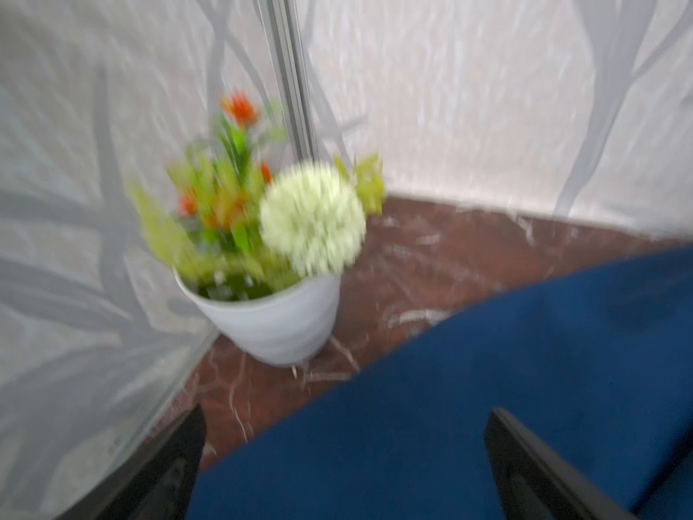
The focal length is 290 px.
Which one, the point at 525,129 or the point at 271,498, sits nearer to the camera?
the point at 271,498

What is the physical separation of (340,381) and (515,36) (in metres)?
0.384

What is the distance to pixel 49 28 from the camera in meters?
0.195

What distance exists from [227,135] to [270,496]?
23.0cm

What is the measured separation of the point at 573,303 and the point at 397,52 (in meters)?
0.328

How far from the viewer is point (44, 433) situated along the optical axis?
0.780ft

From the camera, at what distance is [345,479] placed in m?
0.212

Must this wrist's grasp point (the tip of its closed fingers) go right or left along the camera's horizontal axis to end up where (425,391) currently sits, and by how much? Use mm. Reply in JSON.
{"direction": "right", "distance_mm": 68}

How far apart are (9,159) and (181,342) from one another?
22.3 centimetres

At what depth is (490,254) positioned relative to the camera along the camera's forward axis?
0.353 meters

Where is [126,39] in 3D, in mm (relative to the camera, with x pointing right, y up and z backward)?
(-181, 169, -236)

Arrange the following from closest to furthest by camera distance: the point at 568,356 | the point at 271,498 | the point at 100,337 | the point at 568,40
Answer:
the point at 271,498 → the point at 568,356 → the point at 100,337 → the point at 568,40

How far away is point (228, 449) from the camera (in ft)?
0.791

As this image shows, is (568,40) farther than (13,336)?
Yes

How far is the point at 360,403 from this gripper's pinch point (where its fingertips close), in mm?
164

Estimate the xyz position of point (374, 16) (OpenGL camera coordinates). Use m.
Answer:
(0.033, 0.272, -0.348)

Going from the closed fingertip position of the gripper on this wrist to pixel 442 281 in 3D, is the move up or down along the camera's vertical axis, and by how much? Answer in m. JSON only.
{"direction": "up", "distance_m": 0.027}

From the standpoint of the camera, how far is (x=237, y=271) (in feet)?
0.583

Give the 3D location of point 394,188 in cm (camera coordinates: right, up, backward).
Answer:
(8.0, 11.2, -48.7)

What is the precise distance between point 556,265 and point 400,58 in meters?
0.299

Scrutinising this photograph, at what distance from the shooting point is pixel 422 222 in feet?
1.320

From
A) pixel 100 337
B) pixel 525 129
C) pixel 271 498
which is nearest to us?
pixel 271 498

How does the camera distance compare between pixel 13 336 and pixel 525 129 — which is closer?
pixel 13 336

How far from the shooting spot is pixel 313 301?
21.6cm

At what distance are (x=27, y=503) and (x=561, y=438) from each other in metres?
0.413

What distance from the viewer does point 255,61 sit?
1.215 feet

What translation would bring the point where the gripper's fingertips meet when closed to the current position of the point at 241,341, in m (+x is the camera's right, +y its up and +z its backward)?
(-0.081, -0.010, -0.136)
